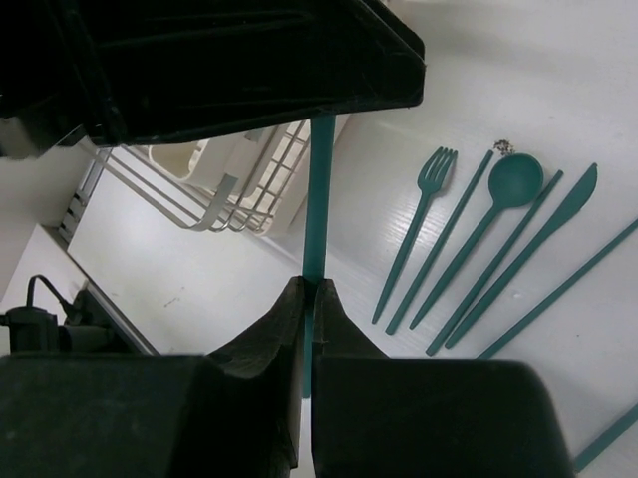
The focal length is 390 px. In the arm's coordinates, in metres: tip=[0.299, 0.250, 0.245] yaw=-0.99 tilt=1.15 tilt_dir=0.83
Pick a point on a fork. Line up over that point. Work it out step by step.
Fork: pixel (435, 169)
Going straight down, the gripper lands at: (446, 306)
Offset right in the image ≈ 0.000 m
Offset up in the image ≈ 0.123 m
Image right, in the arm's axes = (cos(yaw), sin(yaw)) = (cos(-0.99), sin(-0.99)) = (0.549, -0.836)
Image up, in the arm's axes = (-sin(yaw), cos(yaw)) = (0.836, 0.549)
Move = offset right × image right + offset up × image up = 0.000 × (0.549, -0.836) + 0.123 × (0.836, 0.549) = (0.103, 0.068) m
Goal = tip + move = (0.299, 0.250) + (0.103, 0.068) = (0.402, 0.318) m
Distance to move = √(0.103² + 0.068²) = 0.123 m
Lined up already (within 0.02 m)? 0.123 ≥ 0.02, so no
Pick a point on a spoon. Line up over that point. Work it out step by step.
Spoon: pixel (514, 183)
Going straight down, the gripper lands at: (446, 306)
Offset right in the image ≈ 0.065 m
Offset up in the image ≈ 0.099 m
Image right, in the arm's axes = (cos(yaw), sin(yaw)) = (cos(-0.99), sin(-0.99)) = (0.549, -0.836)
Image up, in the arm's axes = (-sin(yaw), cos(yaw)) = (0.836, 0.549)
Move = offset right × image right + offset up × image up = 0.065 × (0.549, -0.836) + 0.099 × (0.836, 0.549) = (0.118, 0.000) m
Goal = tip + move = (0.299, 0.250) + (0.118, 0.000) = (0.417, 0.250) m
Distance to move = √(0.118² + 0.000²) = 0.118 m
Lined up already (within 0.02 m)? 0.118 ≥ 0.02, so no
